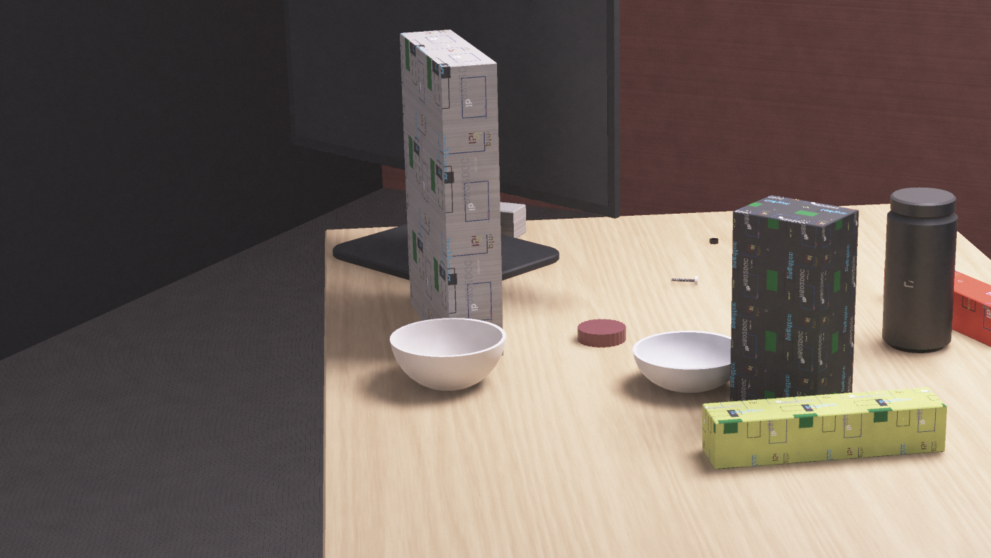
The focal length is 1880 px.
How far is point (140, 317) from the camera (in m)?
4.899
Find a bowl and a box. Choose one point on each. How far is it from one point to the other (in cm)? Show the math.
Bowl: pixel (685, 353), depth ≈ 174.3 cm
Box: pixel (793, 299), depth ≈ 159.0 cm
Difference across the image ≈ 9.1 cm
Depth difference = 174.3 − 159.0 = 15.3 cm
Straight-line distance = √(difference across the image² + depth difference²) = √(9.1² + 15.3²) = 17.8 cm
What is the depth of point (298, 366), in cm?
451.9
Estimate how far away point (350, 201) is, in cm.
593.8
